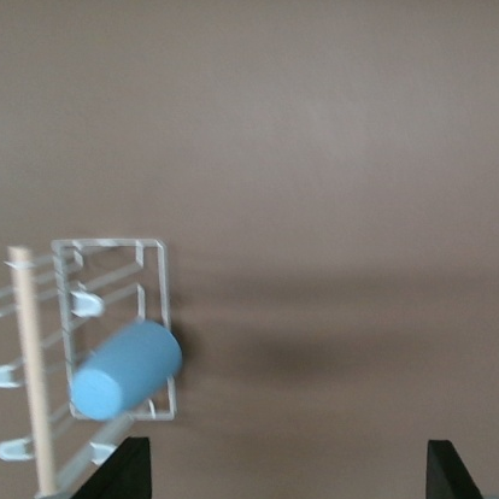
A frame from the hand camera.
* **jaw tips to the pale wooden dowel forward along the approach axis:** 22.8 centimeters
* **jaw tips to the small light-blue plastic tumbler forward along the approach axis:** 29.2 centimeters
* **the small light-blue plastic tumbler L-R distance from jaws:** Left 17.6 centimeters
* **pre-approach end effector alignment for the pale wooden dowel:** Left 24.0 centimeters, up 5.2 centimeters
